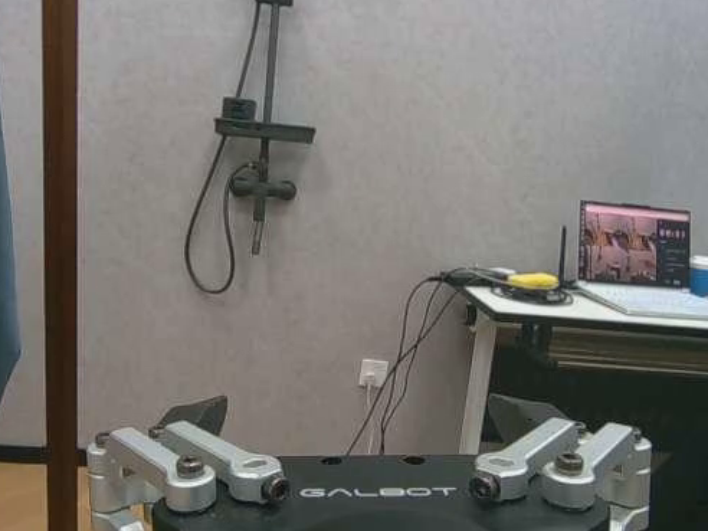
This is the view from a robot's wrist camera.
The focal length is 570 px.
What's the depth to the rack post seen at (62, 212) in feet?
2.9 feet
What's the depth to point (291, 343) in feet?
5.7 feet
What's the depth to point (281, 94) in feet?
5.4 feet
